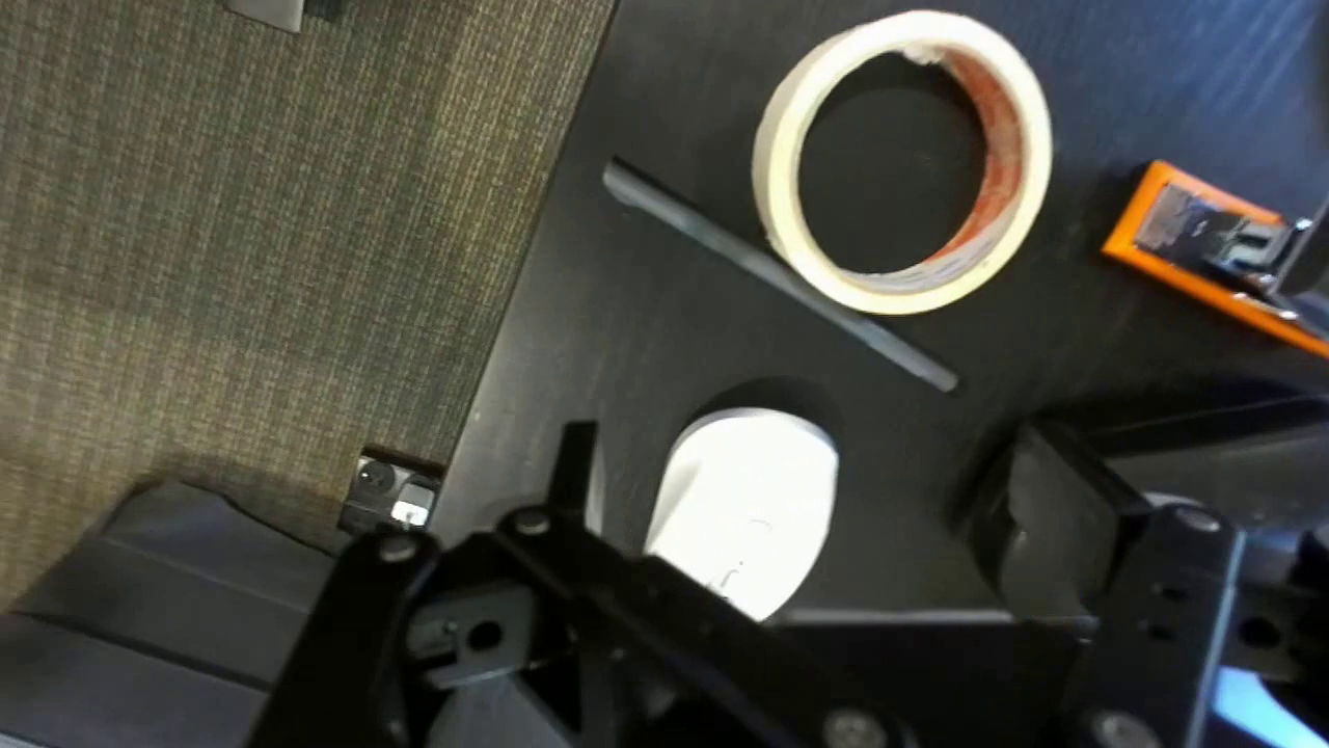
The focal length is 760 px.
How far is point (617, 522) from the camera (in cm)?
29.8
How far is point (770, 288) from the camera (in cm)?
27.4
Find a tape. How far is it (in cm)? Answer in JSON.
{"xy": [943, 39], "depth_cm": 23.0}
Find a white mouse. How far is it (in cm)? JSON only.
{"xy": [744, 502], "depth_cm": 27.4}
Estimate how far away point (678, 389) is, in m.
0.28
